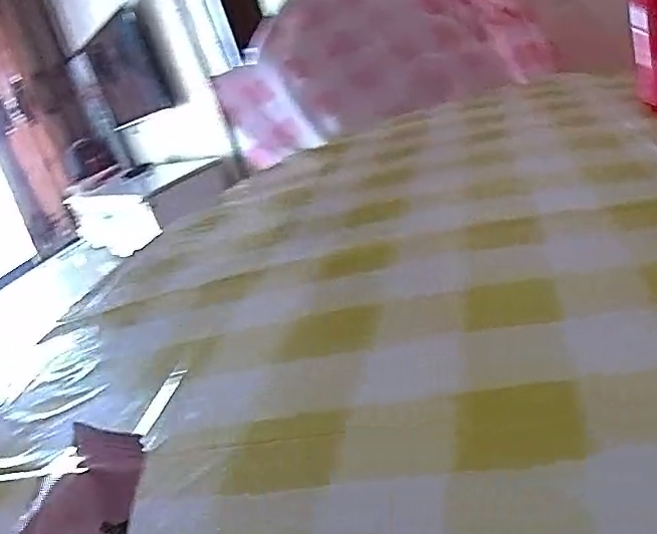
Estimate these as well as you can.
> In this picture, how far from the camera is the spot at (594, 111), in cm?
74.6 cm.
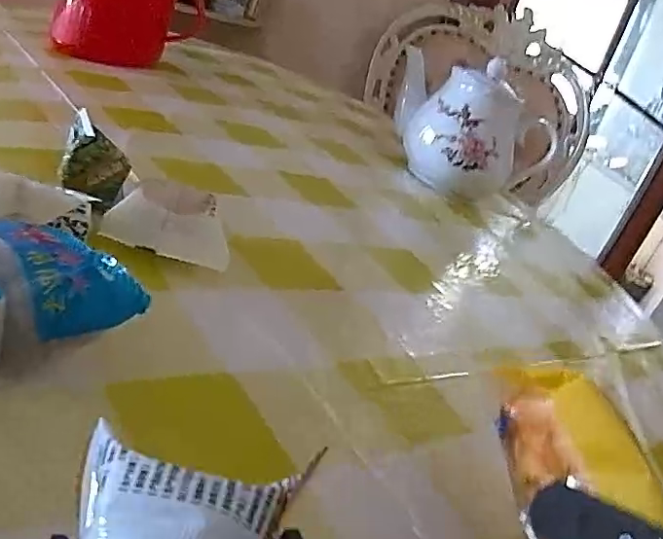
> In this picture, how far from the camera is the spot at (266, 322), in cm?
28.1 cm.
